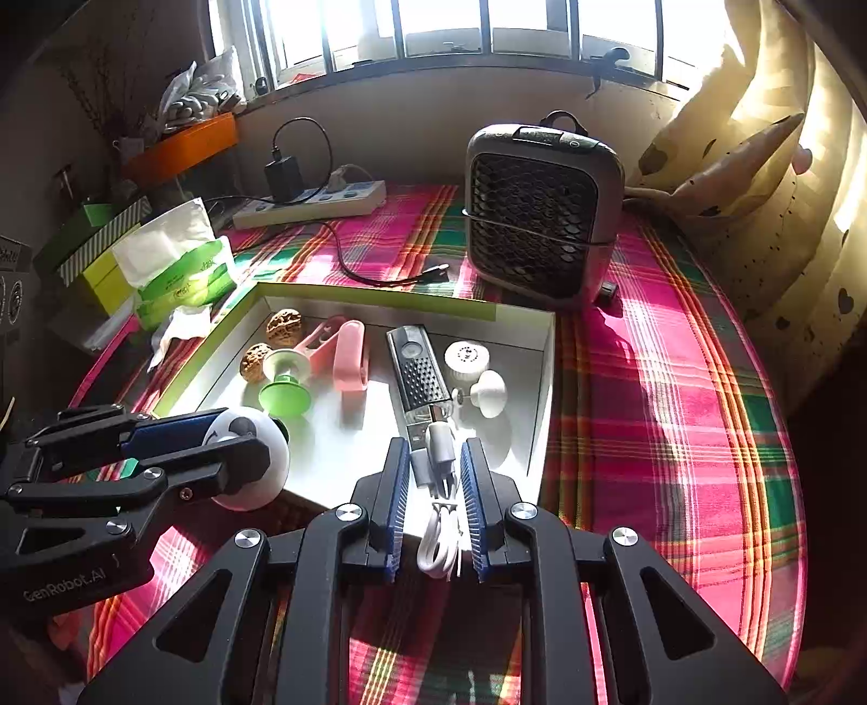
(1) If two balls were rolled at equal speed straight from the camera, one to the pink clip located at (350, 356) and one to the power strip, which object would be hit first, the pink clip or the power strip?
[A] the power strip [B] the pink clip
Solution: B
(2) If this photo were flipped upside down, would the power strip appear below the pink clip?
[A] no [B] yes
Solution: B
